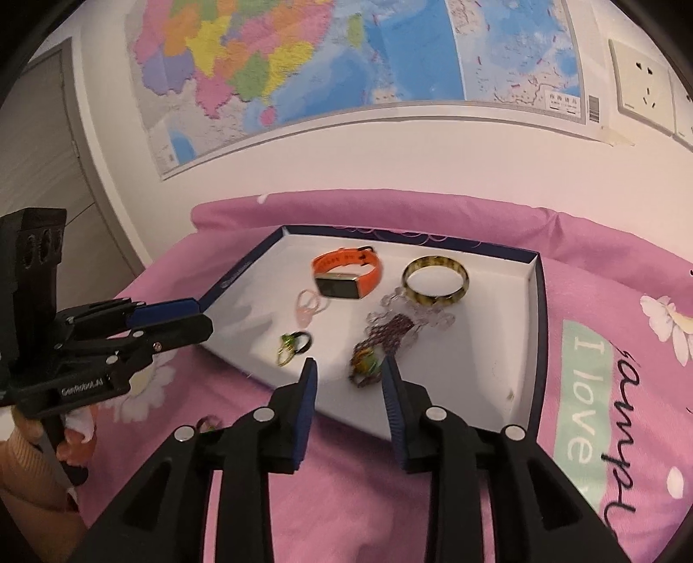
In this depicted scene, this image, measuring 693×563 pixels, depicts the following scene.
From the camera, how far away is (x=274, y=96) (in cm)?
28.8

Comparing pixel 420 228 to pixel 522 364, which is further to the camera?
pixel 420 228

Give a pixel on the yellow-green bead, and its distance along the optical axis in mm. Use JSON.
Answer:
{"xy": [369, 361], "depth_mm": 172}

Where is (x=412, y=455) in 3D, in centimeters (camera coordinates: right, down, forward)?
(1.8, 4.4, 6.4)

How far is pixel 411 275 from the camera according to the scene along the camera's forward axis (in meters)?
0.245

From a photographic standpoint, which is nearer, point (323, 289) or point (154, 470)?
point (154, 470)

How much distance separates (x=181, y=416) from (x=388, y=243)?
258 mm

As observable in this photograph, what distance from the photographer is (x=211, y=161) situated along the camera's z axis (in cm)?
43.9

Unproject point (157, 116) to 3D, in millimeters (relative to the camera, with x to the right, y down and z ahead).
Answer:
(-476, -456, 412)

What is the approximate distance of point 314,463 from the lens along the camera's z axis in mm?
141

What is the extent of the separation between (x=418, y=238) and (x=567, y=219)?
0.578ft

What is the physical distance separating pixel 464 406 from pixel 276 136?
1.344ft

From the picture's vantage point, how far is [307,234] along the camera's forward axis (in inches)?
12.45

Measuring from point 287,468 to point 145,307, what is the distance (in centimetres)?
15.8

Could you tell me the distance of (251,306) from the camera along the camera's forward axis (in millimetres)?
263

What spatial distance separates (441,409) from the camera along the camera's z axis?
0.251ft

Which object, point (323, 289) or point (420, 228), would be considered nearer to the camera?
point (323, 289)

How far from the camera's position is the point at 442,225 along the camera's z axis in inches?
11.26
